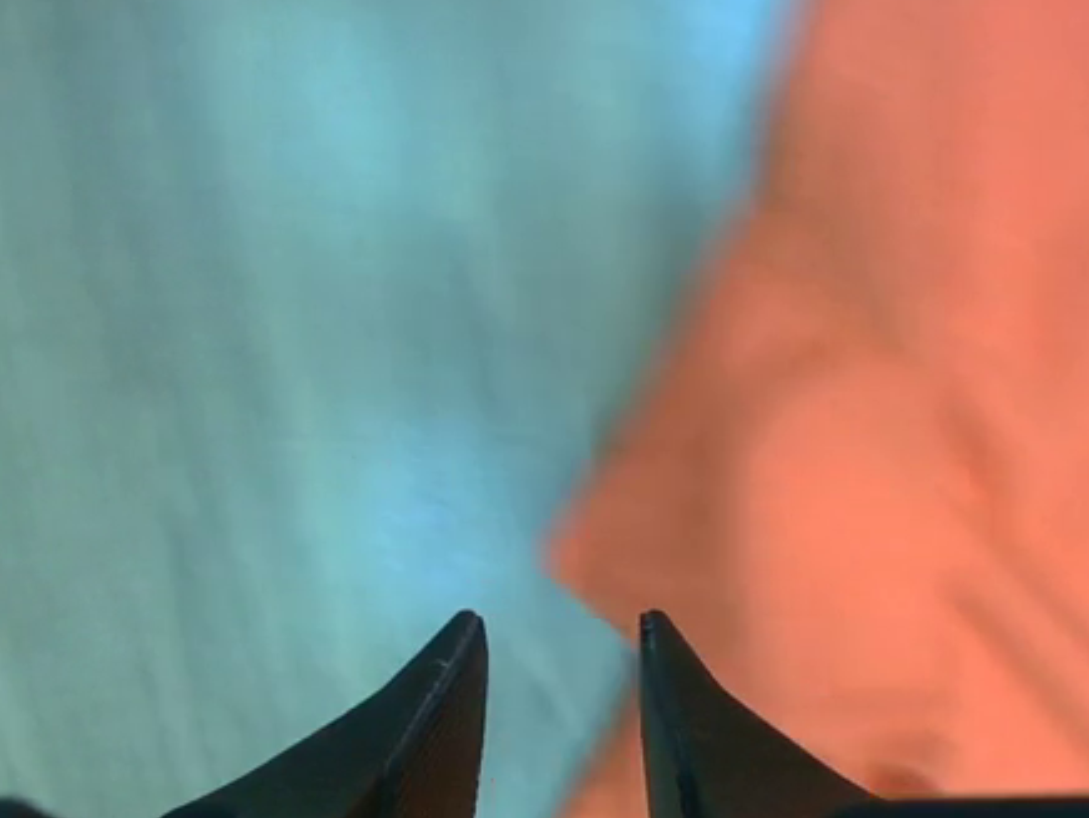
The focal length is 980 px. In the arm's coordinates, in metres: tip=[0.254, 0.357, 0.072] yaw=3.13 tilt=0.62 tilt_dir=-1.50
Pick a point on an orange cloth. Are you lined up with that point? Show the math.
Orange cloth: at (998, 472)
Going straight down, the gripper lands at: (583, 528)
Error right in the image ≈ 0.083 m
Error up in the image ≈ 0.013 m
Image right, in the arm's axes = (cos(yaw), sin(yaw)) = (cos(3.13), sin(3.13)) = (-1.000, 0.012)
Image up, in the arm's axes = (-sin(yaw), cos(yaw)) = (-0.012, -1.000)
Move = error right · image right + error up · image up = 0.083 · (-1.000, 0.012) + 0.013 · (-0.012, -1.000) = (-0.083, -0.012) m
Target = tip + move = (0.254, 0.357) + (-0.083, -0.012) = (0.171, 0.345) m
Distance to move = √((-0.083)² + (-0.012)²) = 0.084 m
Lined up (within 0.02 m)? 0.084 ≥ 0.02, so no
